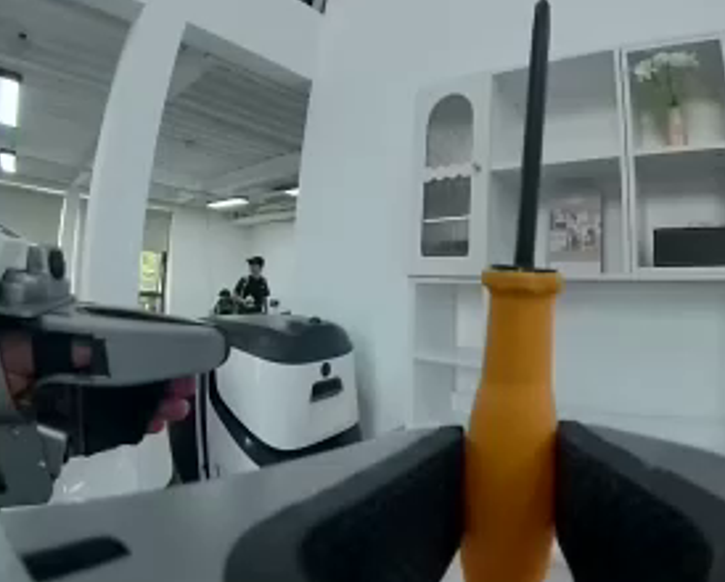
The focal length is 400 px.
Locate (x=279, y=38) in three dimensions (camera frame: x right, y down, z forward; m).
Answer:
(-0.538, -1.346, 2.029)

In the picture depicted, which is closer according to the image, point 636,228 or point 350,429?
point 636,228

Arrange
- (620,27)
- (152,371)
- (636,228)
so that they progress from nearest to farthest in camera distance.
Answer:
1. (152,371)
2. (636,228)
3. (620,27)

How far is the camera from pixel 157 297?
6827 millimetres

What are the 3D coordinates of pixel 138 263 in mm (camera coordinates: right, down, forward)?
(-925, -92, 1676)

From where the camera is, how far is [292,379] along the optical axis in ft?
4.568

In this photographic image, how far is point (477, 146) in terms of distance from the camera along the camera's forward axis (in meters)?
1.087

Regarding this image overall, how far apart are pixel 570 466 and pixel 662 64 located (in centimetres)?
108.1

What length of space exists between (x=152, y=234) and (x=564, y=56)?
7.047 metres

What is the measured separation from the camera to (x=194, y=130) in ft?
11.822

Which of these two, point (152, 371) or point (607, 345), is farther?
point (607, 345)

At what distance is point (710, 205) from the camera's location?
785 millimetres

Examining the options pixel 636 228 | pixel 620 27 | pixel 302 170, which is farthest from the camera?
pixel 302 170

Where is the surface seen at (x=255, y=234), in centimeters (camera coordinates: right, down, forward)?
(-163.1, -82.5, 626.2)

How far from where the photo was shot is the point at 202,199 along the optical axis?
622.5 centimetres

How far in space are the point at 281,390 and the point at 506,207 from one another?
93.6 centimetres

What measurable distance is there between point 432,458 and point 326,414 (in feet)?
4.828

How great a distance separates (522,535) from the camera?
0.101 meters

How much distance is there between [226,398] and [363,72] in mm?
1558

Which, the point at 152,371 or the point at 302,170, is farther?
the point at 302,170

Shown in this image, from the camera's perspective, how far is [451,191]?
3.811ft

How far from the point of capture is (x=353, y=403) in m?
1.632

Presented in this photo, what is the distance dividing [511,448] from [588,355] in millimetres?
1183
